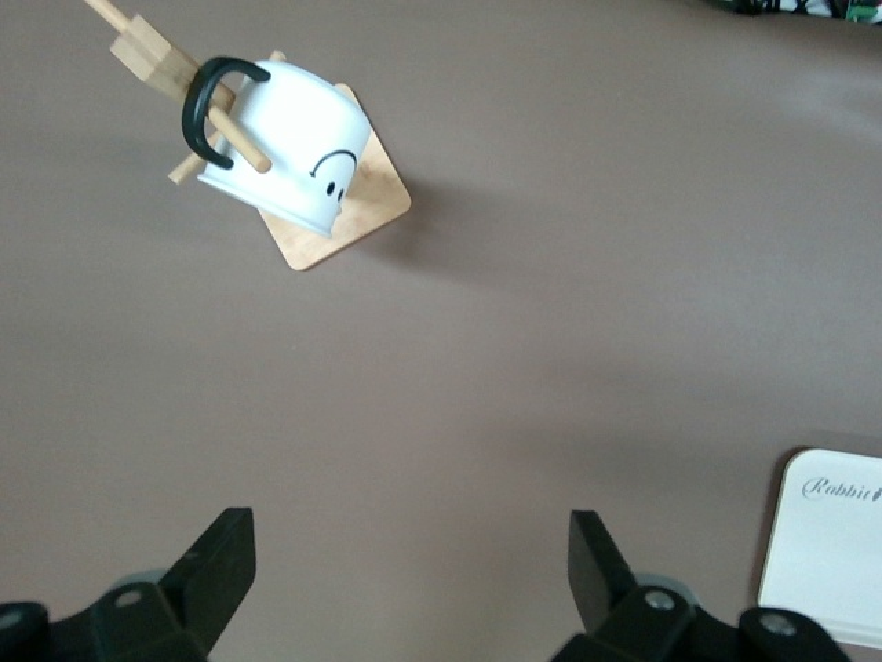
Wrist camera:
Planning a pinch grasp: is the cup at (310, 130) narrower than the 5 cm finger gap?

Nope

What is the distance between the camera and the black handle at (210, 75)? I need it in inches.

11.7

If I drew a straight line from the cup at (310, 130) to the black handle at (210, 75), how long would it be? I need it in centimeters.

6.2

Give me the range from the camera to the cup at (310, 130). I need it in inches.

13.0

